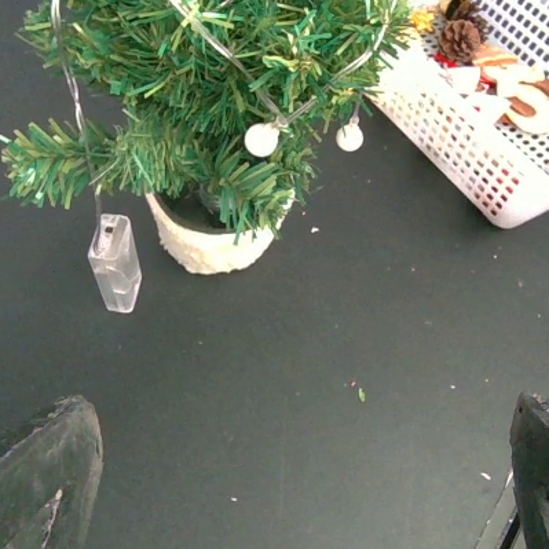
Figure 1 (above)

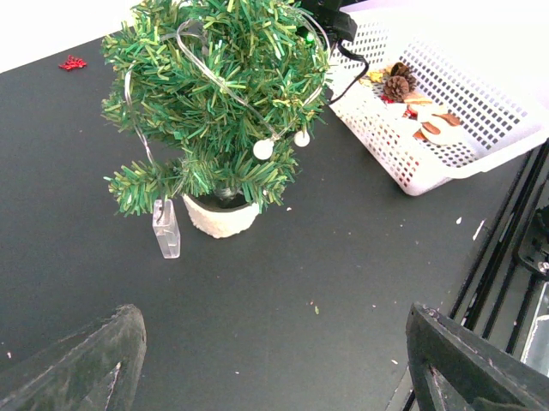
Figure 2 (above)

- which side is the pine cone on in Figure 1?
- Right.
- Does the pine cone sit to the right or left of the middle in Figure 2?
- Right.
